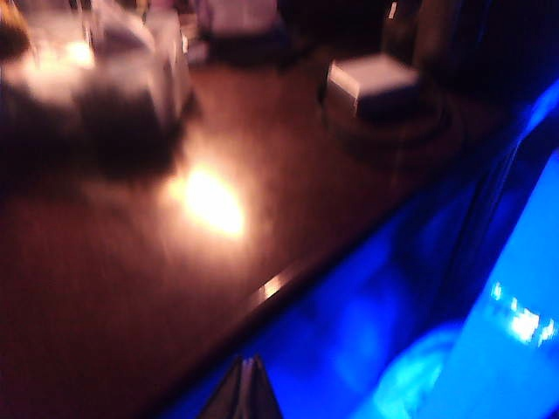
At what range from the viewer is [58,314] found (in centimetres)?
25.0

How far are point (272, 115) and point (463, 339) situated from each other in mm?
347

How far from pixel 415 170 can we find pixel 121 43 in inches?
11.73

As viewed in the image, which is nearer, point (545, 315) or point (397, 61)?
point (545, 315)

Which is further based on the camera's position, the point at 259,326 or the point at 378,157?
the point at 378,157

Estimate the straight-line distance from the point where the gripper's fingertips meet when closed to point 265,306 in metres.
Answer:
0.157

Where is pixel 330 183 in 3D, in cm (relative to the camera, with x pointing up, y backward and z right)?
(2.1, -34.6, 4.0)

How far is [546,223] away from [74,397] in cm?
36.8

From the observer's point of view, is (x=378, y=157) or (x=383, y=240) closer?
(x=383, y=240)

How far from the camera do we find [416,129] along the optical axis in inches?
15.97

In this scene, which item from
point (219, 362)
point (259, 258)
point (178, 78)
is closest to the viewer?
point (219, 362)

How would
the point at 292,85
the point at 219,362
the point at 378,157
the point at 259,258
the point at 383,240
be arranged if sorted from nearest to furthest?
the point at 219,362, the point at 259,258, the point at 383,240, the point at 378,157, the point at 292,85

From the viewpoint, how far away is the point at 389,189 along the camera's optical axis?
0.337m

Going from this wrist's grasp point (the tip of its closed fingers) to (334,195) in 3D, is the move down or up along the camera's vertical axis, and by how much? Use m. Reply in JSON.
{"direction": "up", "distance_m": 0.047}

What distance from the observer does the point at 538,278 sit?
36.7 centimetres

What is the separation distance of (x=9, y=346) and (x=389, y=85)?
0.396 meters

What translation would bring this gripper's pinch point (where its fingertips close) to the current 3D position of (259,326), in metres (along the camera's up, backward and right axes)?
(-0.036, -0.150, -0.006)

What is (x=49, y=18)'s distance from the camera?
525mm

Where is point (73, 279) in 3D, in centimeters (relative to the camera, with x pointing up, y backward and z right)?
(-4.9, -27.2, -14.3)

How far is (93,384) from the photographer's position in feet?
0.703

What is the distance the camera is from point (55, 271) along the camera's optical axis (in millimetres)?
279

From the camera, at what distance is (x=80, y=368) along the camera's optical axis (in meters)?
0.221

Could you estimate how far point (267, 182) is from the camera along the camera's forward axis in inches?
13.81

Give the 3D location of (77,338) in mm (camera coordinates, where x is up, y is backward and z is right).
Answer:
(-77, -237, -123)

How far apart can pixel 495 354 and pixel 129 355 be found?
40.1 cm

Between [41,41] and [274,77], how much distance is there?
28.4cm

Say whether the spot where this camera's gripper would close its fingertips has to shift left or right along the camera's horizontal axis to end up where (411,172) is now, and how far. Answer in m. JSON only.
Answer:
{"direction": "right", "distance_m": 0.122}
